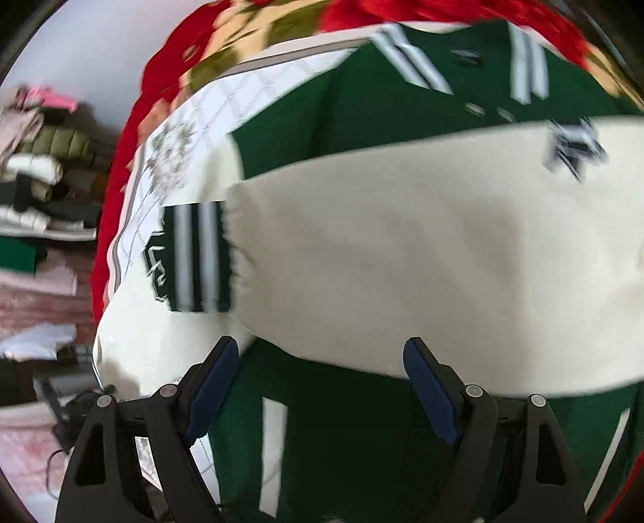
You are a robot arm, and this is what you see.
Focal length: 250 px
What depth does the camera see the cream sleeve @ (402, 250) at, in centimetres? Round it. Reply in plain English. Answer: That's 16 cm.
From where this photo was taken, how far away is pixel (323, 307), in centimetres? Round it. Reply in plain English. Answer: Depth: 18 cm.
Say how far pixel (424, 215) is from pixel (411, 133). In centimetres, please. Round it. Reply in plain English. Answer: Approximately 7 cm.
what depth is the green varsity jacket @ (306, 116) at
In centimetres, please. Round it. Reply in plain English. Answer: Maybe 21 cm.
i need the depth for pixel (384, 210)
In centimetres, please. Round it. Reply in plain English. Answer: About 17 cm.
Is pixel (251, 283) more in the foreground than pixel (496, 160)? Reply YES or NO. Answer: NO
Estimate the real-world distance between the cream sleeve @ (402, 250) and the green varsity jacket @ (306, 116). In centimetres, please. Round it. Reply in plain English. Answer: Approximately 16 cm.
